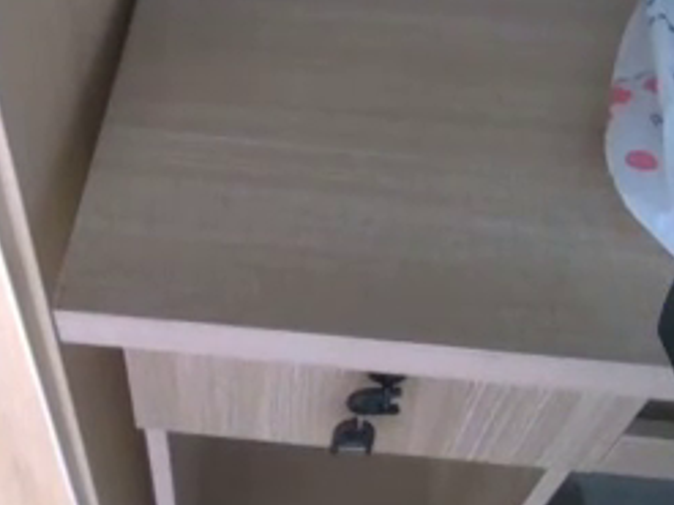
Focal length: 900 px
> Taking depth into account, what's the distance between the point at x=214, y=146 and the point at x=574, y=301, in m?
About 0.208 meters.
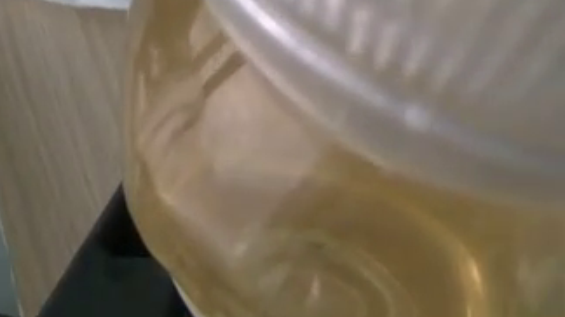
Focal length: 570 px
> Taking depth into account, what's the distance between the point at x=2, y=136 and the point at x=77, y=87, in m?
About 0.061 meters.
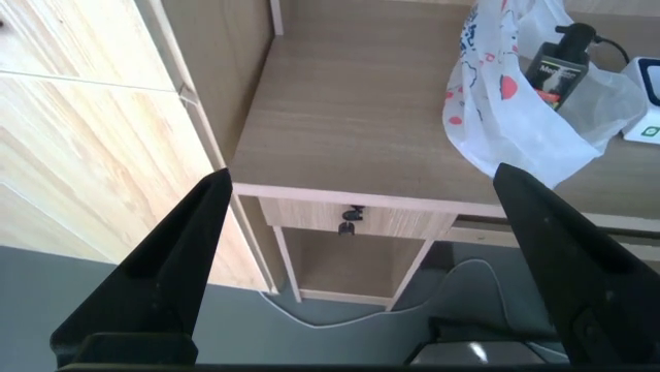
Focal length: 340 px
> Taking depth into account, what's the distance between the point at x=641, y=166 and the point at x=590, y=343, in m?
About 0.525 meters.
